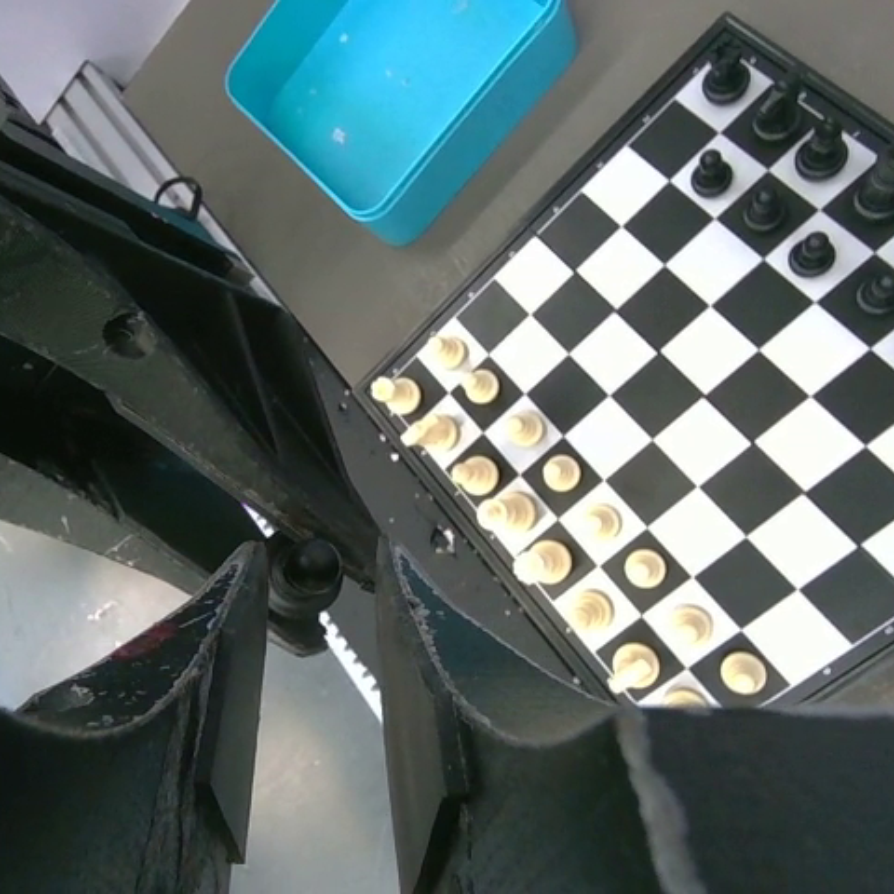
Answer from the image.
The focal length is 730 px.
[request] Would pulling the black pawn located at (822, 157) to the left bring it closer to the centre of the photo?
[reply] yes
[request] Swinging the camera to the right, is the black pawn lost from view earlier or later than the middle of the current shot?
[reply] later
